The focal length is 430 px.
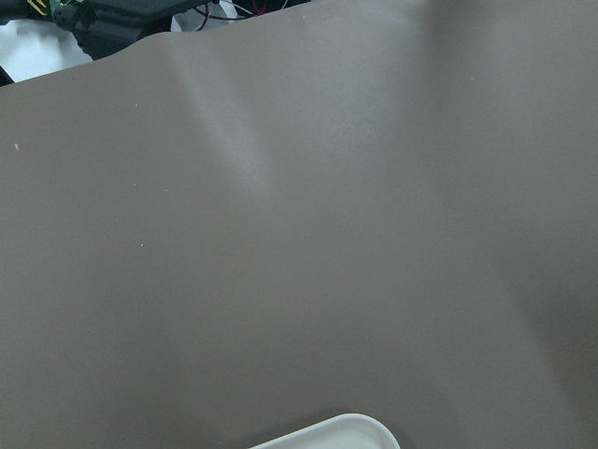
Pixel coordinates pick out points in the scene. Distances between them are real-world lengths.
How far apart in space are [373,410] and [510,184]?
234 millimetres

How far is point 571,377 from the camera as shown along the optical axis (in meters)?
0.335

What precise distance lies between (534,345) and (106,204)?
0.375 m

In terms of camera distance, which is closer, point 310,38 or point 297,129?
point 297,129

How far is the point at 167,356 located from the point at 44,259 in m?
0.135

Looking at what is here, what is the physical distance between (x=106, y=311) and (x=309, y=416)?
0.585 feet

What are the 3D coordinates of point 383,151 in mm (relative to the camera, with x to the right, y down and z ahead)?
(79, -71, 406)

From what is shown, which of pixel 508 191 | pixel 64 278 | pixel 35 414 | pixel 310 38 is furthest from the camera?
pixel 310 38

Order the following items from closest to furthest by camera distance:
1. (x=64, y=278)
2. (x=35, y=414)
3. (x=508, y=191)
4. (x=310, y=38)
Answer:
(x=35, y=414) < (x=64, y=278) < (x=508, y=191) < (x=310, y=38)

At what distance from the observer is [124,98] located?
1.380 ft

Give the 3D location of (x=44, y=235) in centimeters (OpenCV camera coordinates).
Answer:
(-21.6, 0.7, 36.7)

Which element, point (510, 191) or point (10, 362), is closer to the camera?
point (10, 362)

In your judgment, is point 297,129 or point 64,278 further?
point 297,129

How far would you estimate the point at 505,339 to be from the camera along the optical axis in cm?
34.5

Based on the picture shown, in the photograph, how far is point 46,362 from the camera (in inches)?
12.97

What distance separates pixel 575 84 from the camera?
441 millimetres

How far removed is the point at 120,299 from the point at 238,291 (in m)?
0.095

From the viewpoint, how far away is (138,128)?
409mm

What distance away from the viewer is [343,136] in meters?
0.411

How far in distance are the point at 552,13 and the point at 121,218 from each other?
50.0cm

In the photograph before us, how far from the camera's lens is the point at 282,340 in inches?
13.38

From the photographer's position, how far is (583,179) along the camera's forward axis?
0.401 meters

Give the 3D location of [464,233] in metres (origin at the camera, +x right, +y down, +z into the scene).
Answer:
(0.144, 0.006, 0.378)
